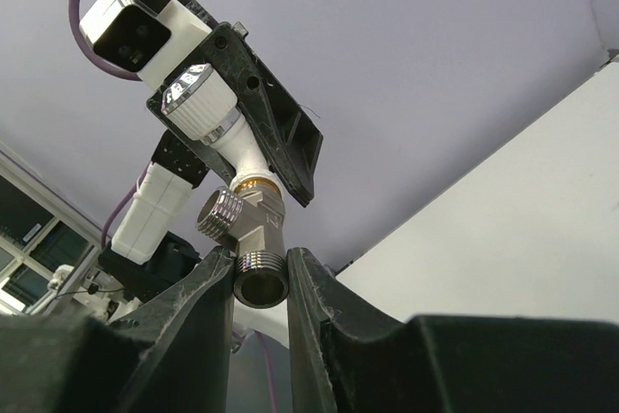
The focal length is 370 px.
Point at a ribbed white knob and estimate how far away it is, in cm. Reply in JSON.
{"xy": [201, 99], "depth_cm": 19.8}
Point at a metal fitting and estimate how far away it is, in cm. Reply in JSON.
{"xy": [242, 217], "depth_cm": 14.3}
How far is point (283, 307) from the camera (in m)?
0.547
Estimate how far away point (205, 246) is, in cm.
81.2
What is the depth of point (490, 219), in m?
0.660
